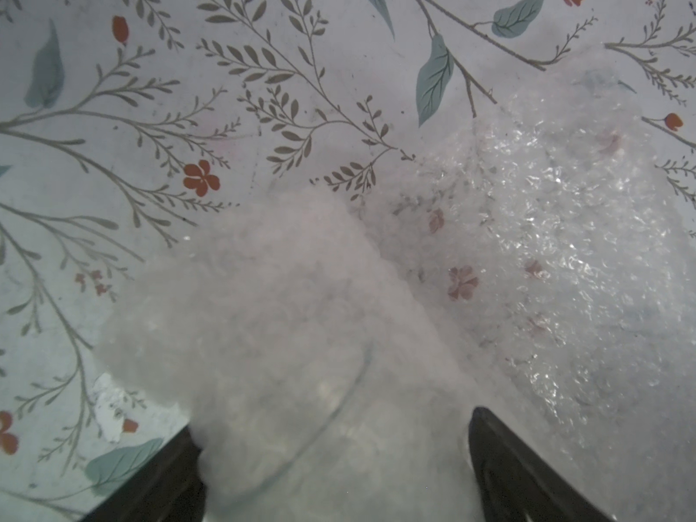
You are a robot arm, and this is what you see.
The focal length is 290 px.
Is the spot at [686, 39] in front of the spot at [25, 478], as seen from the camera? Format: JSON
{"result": false}

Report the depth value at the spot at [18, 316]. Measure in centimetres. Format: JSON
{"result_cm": 12.2}

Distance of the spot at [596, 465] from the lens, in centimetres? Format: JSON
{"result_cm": 14.5}

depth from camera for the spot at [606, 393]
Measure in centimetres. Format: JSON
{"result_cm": 14.5}

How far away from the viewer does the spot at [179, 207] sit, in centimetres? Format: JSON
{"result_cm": 12.7}

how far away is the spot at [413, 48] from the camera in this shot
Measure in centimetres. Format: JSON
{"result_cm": 13.6}

